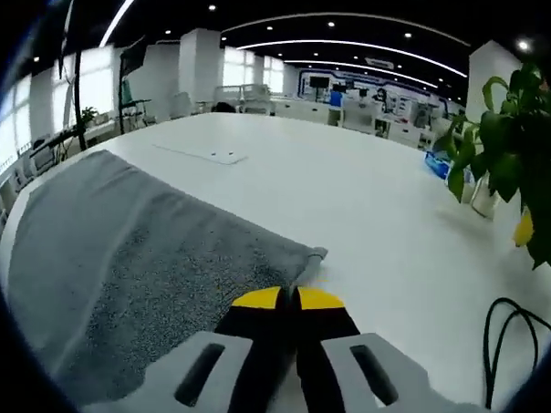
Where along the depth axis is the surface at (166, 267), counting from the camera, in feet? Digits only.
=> 0.4
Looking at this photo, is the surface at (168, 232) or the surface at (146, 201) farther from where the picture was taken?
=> surface at (146, 201)
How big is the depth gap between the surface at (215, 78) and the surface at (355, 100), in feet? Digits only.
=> 5.5
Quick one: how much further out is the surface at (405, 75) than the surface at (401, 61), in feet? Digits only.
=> 1.8
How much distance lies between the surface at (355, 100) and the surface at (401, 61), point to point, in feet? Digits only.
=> 13.4
